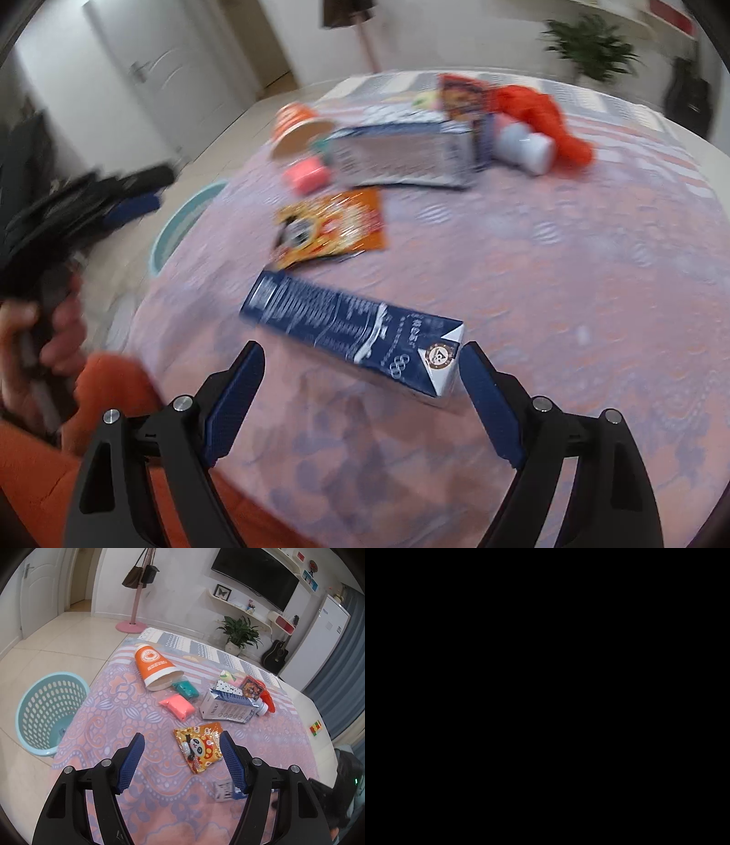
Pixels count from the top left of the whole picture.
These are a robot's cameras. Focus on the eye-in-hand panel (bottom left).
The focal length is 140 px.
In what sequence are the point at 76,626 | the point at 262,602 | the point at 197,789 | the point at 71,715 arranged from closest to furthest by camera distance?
the point at 197,789, the point at 71,715, the point at 76,626, the point at 262,602

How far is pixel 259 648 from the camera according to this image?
1.725m

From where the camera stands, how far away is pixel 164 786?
182 mm

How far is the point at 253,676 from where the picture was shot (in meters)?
0.548

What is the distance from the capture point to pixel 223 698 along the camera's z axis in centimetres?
27.5

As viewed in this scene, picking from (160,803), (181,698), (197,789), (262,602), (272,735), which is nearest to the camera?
(160,803)

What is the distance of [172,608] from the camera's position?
4.622 ft

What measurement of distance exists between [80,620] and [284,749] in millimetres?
2179

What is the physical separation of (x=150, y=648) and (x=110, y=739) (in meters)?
0.225

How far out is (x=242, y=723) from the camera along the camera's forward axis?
12.87 inches

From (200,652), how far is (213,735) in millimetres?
351

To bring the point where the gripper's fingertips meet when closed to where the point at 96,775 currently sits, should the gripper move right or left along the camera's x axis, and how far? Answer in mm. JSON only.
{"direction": "left", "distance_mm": 46}

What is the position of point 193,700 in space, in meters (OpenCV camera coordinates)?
(0.024, 0.005, 0.322)

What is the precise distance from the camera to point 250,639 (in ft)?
4.339

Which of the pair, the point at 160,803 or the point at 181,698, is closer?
the point at 160,803

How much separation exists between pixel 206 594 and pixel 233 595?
322 millimetres

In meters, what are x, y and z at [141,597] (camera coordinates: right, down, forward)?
(-0.479, -1.183, 1.278)

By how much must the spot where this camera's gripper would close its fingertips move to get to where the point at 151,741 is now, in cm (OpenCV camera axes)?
(-5.2, 3.7, 9.3)

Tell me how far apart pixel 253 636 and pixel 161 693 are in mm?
1465

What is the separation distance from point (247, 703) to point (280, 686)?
1.719 feet

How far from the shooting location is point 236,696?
29.9cm

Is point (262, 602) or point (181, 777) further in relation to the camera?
point (262, 602)

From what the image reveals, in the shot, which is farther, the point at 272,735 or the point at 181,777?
the point at 272,735

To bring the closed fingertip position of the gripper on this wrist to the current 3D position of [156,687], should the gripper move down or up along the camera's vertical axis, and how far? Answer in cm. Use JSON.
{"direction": "up", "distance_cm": 6.0}

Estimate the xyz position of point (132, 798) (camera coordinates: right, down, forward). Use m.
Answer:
(-0.071, 0.141, 0.153)

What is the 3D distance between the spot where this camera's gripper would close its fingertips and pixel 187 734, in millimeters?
118

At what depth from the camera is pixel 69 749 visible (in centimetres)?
16.0
